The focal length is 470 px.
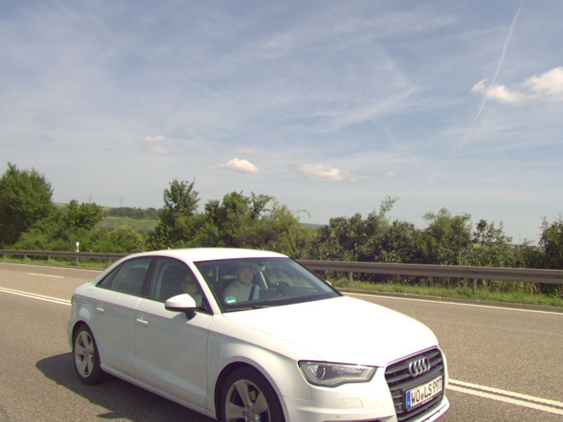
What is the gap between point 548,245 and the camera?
43.3ft

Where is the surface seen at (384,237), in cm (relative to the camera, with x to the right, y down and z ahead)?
(369, 94, 1630)

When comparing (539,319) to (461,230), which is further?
(461,230)

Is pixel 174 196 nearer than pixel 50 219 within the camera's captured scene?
Yes

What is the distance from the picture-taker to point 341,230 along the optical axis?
1842 centimetres

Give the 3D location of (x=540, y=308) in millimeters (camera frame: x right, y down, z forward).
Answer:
(5717, 2088, 9825)

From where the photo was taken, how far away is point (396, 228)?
53.6 ft

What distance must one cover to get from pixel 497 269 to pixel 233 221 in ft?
41.9

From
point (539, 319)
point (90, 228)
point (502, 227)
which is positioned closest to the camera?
point (539, 319)

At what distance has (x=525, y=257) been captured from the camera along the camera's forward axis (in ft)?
43.4

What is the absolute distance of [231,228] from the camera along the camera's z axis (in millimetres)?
23055

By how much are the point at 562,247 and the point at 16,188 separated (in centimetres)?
4317

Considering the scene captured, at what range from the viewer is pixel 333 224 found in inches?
731

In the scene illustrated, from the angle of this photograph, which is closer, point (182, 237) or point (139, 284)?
point (139, 284)

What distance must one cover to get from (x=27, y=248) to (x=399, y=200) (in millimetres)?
33224

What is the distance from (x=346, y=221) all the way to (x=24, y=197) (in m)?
34.0

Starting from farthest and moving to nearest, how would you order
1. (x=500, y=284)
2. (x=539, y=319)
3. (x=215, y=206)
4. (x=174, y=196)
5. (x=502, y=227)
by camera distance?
(x=174, y=196) > (x=215, y=206) > (x=502, y=227) > (x=500, y=284) > (x=539, y=319)

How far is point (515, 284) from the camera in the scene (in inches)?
490

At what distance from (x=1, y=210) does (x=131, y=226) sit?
764 inches

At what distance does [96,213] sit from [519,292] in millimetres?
33533

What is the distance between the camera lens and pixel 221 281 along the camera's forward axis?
19.2 feet

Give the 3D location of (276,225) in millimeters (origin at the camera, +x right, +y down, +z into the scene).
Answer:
(-190, 673, 21275)

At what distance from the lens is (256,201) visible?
78.6ft
